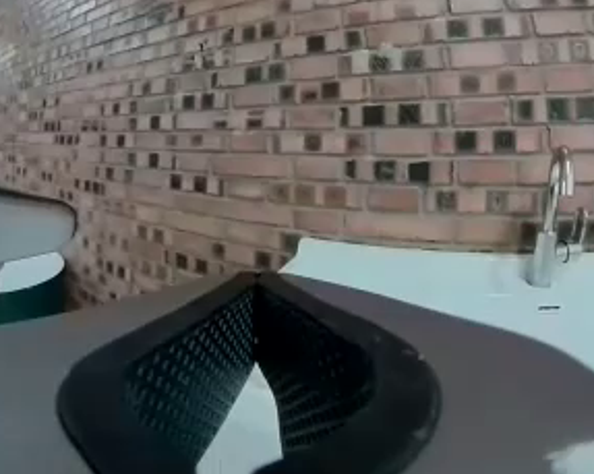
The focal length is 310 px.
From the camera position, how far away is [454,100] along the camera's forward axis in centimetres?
57.6

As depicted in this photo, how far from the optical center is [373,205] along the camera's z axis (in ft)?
2.286

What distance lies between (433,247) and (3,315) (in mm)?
1386

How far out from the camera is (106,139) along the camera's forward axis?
3.187 ft

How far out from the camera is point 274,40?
670 mm

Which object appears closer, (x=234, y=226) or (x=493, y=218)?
(x=493, y=218)

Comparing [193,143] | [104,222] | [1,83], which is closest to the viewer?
[193,143]

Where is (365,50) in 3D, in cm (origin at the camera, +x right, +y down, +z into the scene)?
(16.6, -40.2, 60.5)

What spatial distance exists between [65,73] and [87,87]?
236 mm

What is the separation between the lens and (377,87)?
62.1cm

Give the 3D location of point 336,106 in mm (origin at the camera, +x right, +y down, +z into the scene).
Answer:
(96, -289, 664)

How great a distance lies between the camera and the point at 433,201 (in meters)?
0.650

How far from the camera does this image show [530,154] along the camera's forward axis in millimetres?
554

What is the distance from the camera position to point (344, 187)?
0.709m

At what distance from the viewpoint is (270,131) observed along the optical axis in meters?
0.737

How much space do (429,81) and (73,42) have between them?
142.3 cm

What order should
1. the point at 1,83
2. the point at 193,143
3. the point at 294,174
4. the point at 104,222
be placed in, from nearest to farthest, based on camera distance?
the point at 294,174 → the point at 193,143 → the point at 104,222 → the point at 1,83

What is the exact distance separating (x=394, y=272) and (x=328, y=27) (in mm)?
567

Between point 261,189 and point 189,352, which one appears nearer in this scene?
point 189,352

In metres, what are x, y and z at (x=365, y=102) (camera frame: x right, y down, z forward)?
(0.159, -0.287, 0.639)

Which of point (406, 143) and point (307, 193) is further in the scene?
point (307, 193)

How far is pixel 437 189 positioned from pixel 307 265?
32.0 cm

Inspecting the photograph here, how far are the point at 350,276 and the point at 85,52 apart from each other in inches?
50.69
